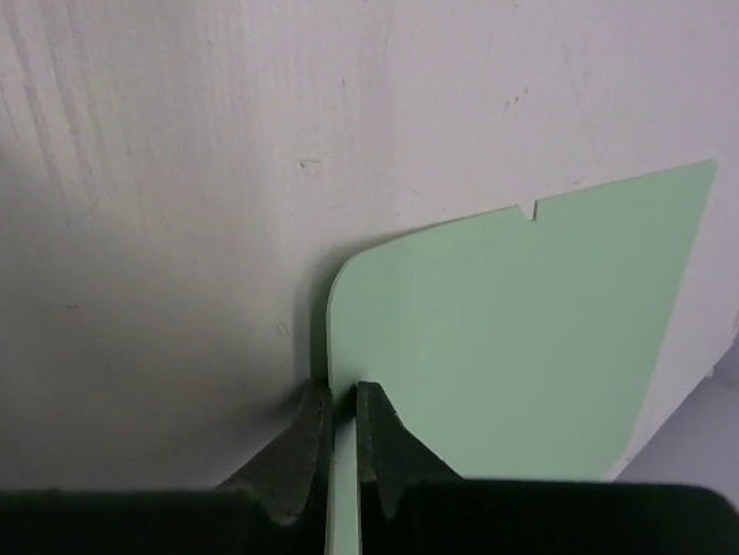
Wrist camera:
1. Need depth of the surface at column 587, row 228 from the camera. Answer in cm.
Approx. 23.6 cm.
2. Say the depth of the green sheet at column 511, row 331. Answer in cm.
Approx. 21.7 cm.
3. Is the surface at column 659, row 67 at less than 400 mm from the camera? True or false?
True.
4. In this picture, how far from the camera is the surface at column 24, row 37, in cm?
Approx. 7.9 cm.
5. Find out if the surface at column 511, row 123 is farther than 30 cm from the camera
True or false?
False.
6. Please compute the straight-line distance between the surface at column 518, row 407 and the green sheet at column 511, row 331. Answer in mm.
Approx. 48 mm.
